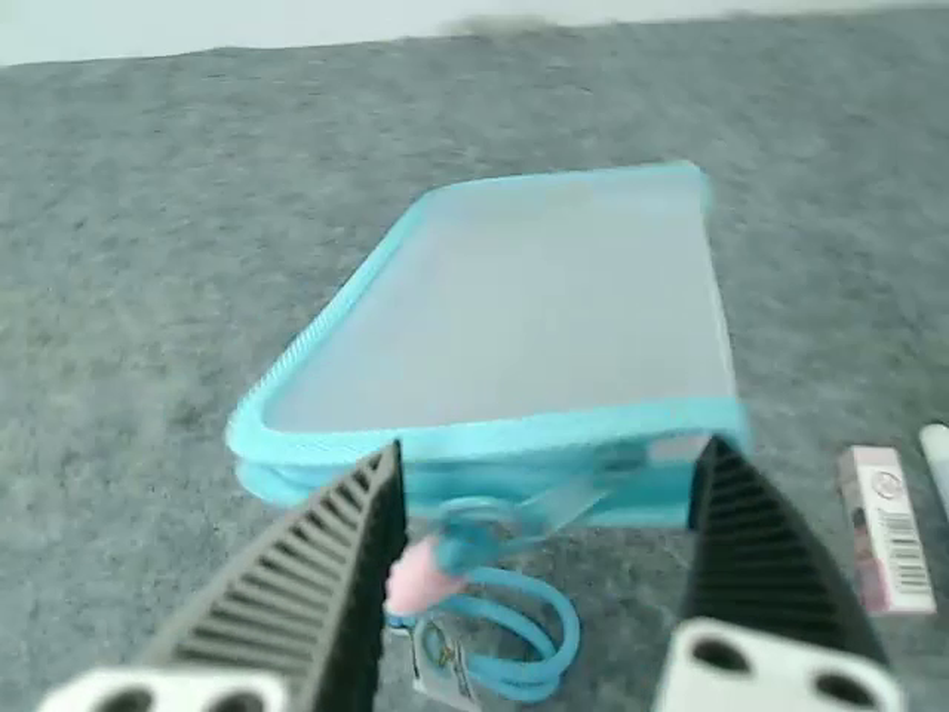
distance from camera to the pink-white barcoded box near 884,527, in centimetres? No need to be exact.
about 23 centimetres
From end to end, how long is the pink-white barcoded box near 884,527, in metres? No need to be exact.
about 0.06 metres
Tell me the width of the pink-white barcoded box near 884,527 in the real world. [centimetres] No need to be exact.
about 2 centimetres
